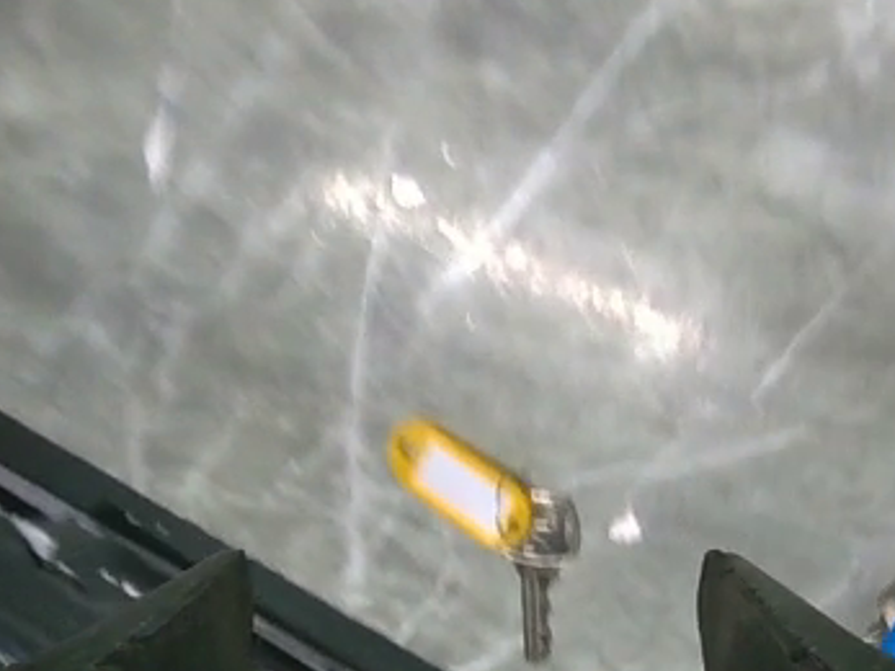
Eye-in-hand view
1. How far to go forward till I'm level with the yellow-tagged key located at x=475, y=494 in inches?
3.6 in
2. hand lined up w/ the yellow-tagged key located at x=475, y=494 to within 2 in? True or false?
False
